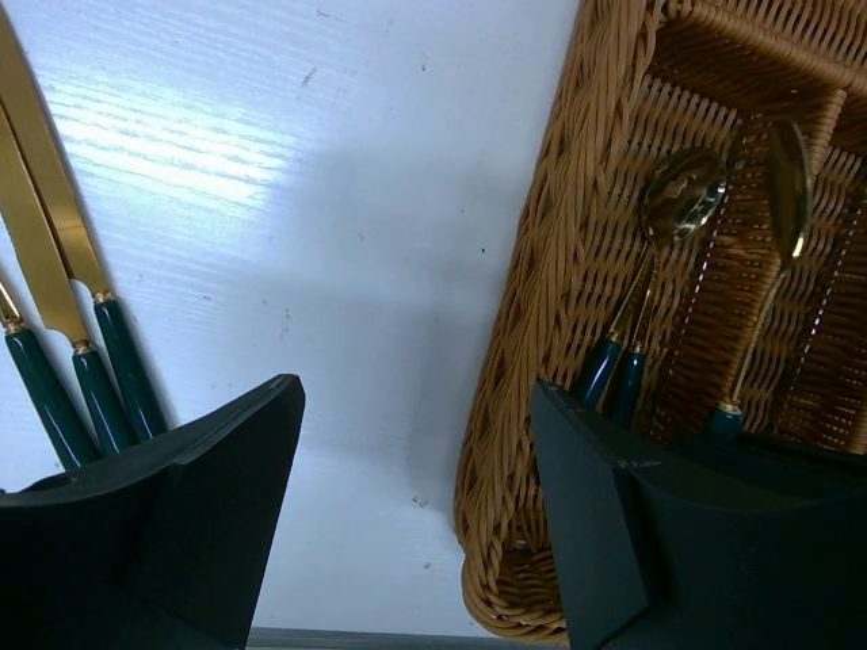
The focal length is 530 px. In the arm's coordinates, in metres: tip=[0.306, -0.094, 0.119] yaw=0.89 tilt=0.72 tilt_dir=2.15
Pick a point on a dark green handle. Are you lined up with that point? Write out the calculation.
Dark green handle: pixel (76, 450)
Going straight down, the gripper lands at: (363, 321)
Gap right in the image ~ -0.125 m
Gap up in the image ~ -0.050 m
Image right, in the arm's axes = (cos(yaw), sin(yaw)) = (cos(0.89), sin(0.89)) = (0.629, 0.777)
Image up, in the arm's axes = (-sin(yaw), cos(yaw)) = (-0.777, 0.629)
Move = gap right * image right + gap up * image up = -0.125 * (0.629, 0.777) + (-0.050) * (-0.777, 0.629) = (-0.040, -0.129) m
Goal = tip + move = (0.306, -0.094) + (-0.040, -0.129) = (0.266, -0.223) m
Length of the move = sqrt((-0.040)**2 + (-0.129)**2) = 0.135 m
Lined up (within 0.02 m)? 0.135 >= 0.02, so no
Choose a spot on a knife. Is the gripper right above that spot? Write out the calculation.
Knife: pixel (25, 109)
Going straight down, the gripper lands at: (363, 321)
Gap right in the image ~ -0.127 m
Gap up in the image ~ 0.087 m
Image right, in the arm's axes = (cos(yaw), sin(yaw)) = (cos(0.89), sin(0.89)) = (0.629, 0.777)
Image up, in the arm's axes = (-sin(yaw), cos(yaw)) = (-0.777, 0.629)
Move = gap right * image right + gap up * image up = -0.127 * (0.629, 0.777) + 0.087 * (-0.777, 0.629) = (-0.147, -0.044) m
Goal = tip + move = (0.306, -0.094) + (-0.147, -0.044) = (0.159, -0.138) m
Length of the move = sqrt((-0.147)**2 + (-0.044)**2) = 0.153 m
Lined up (within 0.02 m)? 0.153 >= 0.02, so no
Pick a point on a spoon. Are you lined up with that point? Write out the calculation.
Spoon: pixel (790, 186)
Going straight down, the gripper lands at: (363, 321)
Gap right in the image ~ 0.178 m
Gap up in the image ~ 0.063 m
Image right, in the arm's axes = (cos(yaw), sin(yaw)) = (cos(0.89), sin(0.89)) = (0.629, 0.777)
Image up, in the arm's axes = (-sin(yaw), cos(yaw)) = (-0.777, 0.629)
Move = gap right * image right + gap up * image up = 0.178 * (0.629, 0.777) + 0.063 * (-0.777, 0.629) = (0.063, 0.178) m
Goal = tip + move = (0.306, -0.094) + (0.063, 0.178) = (0.369, 0.084) m
Length of the move = sqrt(0.063**2 + 0.178**2) = 0.189 m
Lined up (within 0.02 m)? 0.189 >= 0.02, so no
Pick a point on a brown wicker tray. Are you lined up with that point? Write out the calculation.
Brown wicker tray: pixel (664, 77)
Going straight down, the gripper lands at: (363, 321)
Gap right in the image ~ 0.141 m
Gap up in the image ~ 0.114 m
Image right, in the arm's axes = (cos(yaw), sin(yaw)) = (cos(0.89), sin(0.89)) = (0.629, 0.777)
Image up, in the arm's axes = (-sin(yaw), cos(yaw)) = (-0.777, 0.629)
Move = gap right * image right + gap up * image up = 0.141 * (0.629, 0.777) + 0.114 * (-0.777, 0.629) = (0.000, 0.181) m
Goal = tip + move = (0.306, -0.094) + (0.000, 0.181) = (0.306, 0.087) m
Length of the move = sqrt(0.000**2 + 0.181**2) = 0.181 m
Lined up (within 0.02 m)? 0.181 >= 0.02, so no
